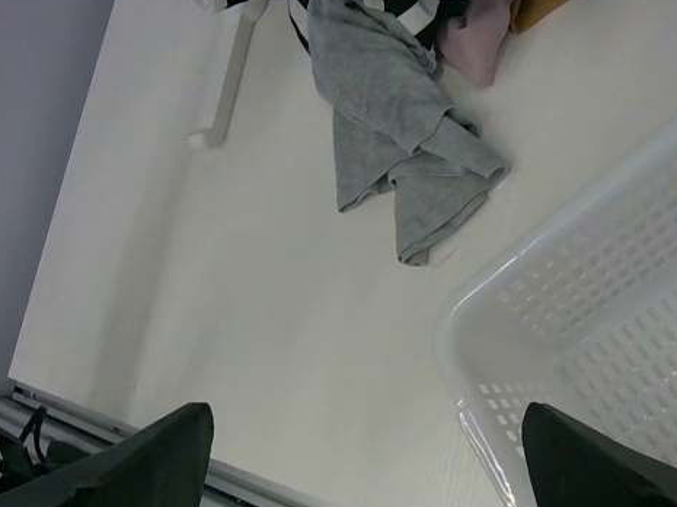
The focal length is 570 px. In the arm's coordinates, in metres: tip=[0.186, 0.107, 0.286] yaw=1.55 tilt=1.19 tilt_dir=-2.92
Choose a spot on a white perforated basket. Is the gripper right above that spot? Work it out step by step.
White perforated basket: pixel (485, 404)
Where the gripper would land: (589, 452)
Offset right in the picture ~ -0.034 m
Offset up in the picture ~ 0.024 m
Picture right, in the arm's axes = (cos(yaw), sin(yaw)) = (cos(1.55), sin(1.55)) = (0.021, 1.000)
Picture up, in the arm's axes = (-sin(yaw), cos(yaw)) = (-1.000, 0.021)
Move = offset right * picture right + offset up * picture up = -0.034 * (0.021, 1.000) + 0.024 * (-1.000, 0.021) = (-0.025, -0.033) m
Goal = tip + move = (0.186, 0.107) + (-0.025, -0.033) = (0.161, 0.074) m
Length of the move = sqrt((-0.025)**2 + (-0.033)**2) = 0.041 m
Lined up (within 0.02 m)? 0.041 >= 0.02, so no
